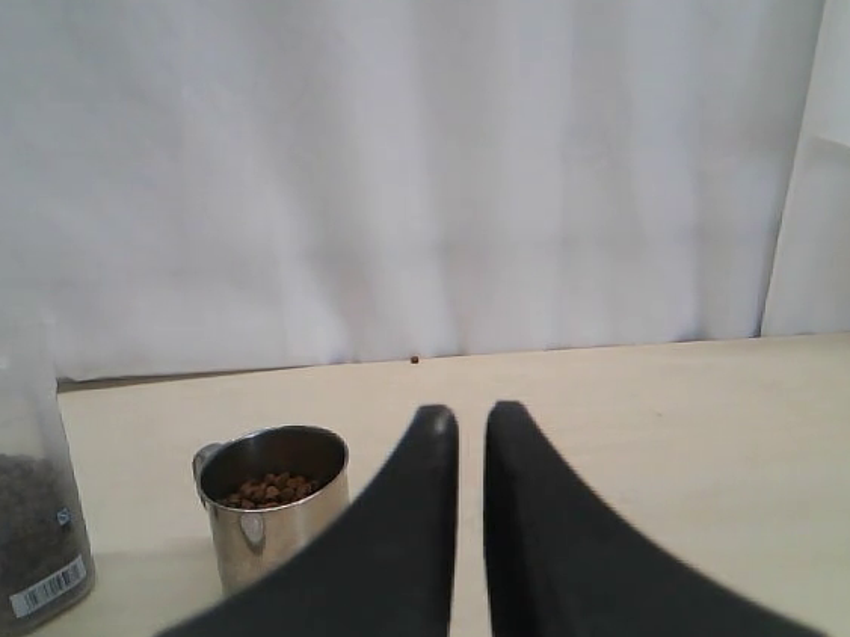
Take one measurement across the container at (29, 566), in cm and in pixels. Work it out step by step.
True size ≈ 17.4 cm
Edge pixels: (29, 317), (29, 631)
Apparent size = 631 - 317 = 314 px
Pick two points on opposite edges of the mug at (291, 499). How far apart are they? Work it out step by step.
True size ≈ 7.3 cm
Edge pixels: (210, 520), (346, 485)
Apparent size = √((346 - 210)² + (520 - 485)²) = 140 px
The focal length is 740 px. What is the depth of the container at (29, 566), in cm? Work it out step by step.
Depth = focal length · true size / apparent size = 740 · 17.4 / 314 = 41.0 cm
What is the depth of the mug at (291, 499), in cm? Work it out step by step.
Depth = focal length · true size / apparent size = 740 · 7.3 / 140 = 38.6 cm
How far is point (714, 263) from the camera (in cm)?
72.8
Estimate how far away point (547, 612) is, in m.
0.061
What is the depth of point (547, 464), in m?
0.094
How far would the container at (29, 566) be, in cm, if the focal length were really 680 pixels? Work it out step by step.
Depth = focal length · true size / apparent size = 680 · 17.4 / 314 = 37.7 cm
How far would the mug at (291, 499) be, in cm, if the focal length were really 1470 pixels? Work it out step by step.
Depth = focal length · true size / apparent size = 1470 · 7.3 / 140 = 76.7 cm
